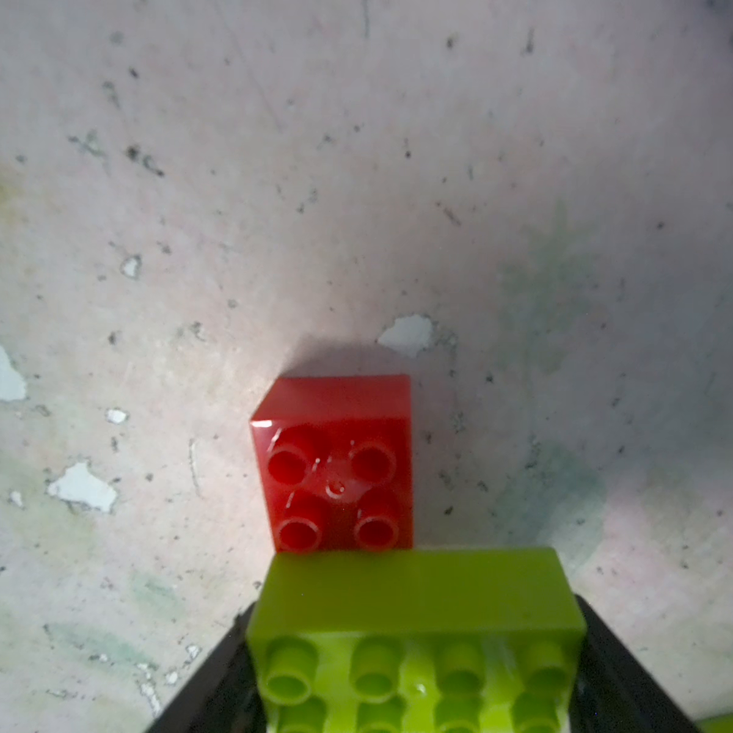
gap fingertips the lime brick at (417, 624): 1.1 in
